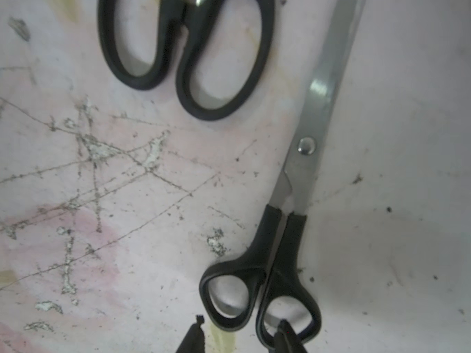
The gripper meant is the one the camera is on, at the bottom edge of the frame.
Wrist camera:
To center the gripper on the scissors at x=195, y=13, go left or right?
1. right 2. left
2
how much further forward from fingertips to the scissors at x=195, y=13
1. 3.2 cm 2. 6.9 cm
1
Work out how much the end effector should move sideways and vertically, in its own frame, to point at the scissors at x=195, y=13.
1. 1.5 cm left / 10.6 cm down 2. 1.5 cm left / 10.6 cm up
2
